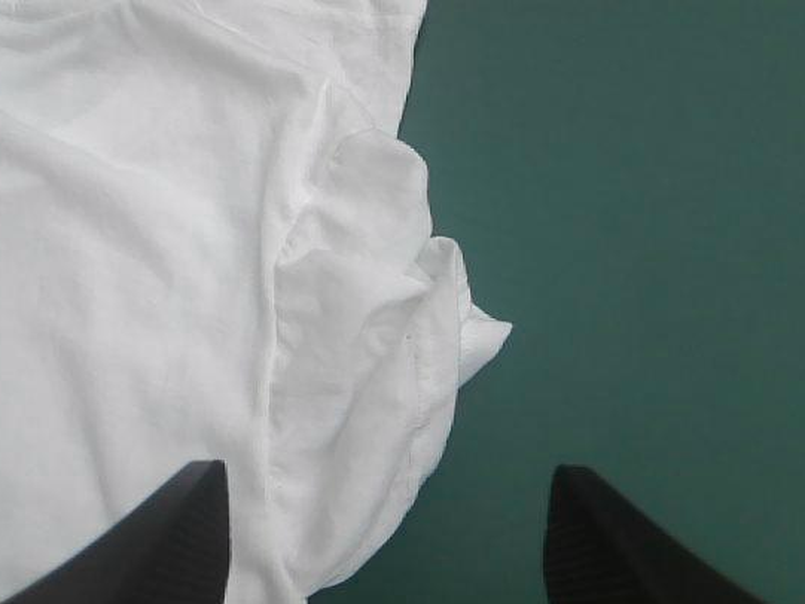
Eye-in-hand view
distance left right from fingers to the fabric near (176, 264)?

Looks like 3.6 in left.

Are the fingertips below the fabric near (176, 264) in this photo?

Yes.

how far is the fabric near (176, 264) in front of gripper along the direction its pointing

8.1 in or so.

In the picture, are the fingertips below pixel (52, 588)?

No.

